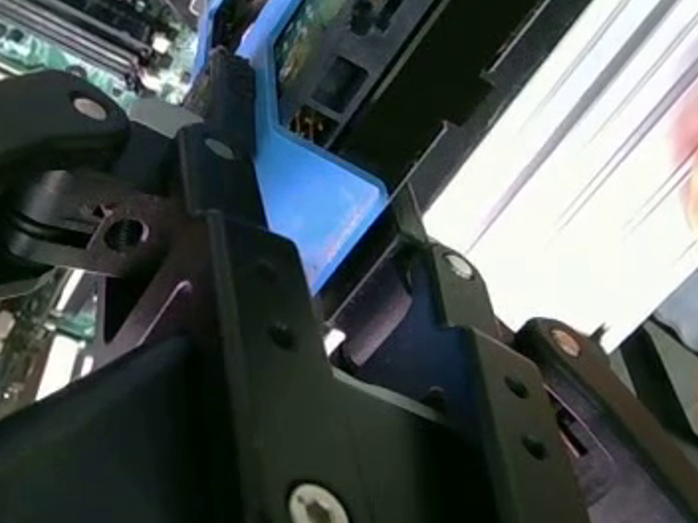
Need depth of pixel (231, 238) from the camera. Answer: 9.1 cm
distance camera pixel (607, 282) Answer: 52.8 cm
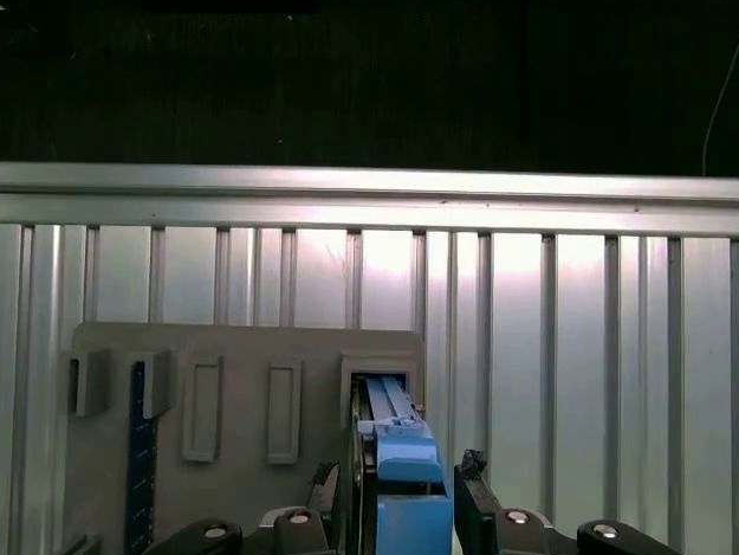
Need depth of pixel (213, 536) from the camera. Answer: 9.9 cm
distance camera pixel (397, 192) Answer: 28.4 cm
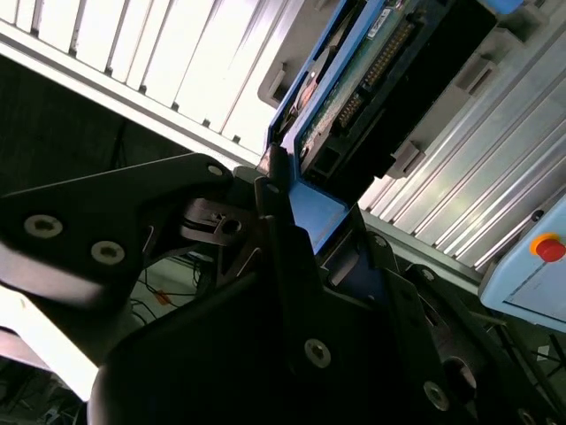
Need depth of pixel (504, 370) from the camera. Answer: 9.3 cm
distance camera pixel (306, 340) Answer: 6.8 cm
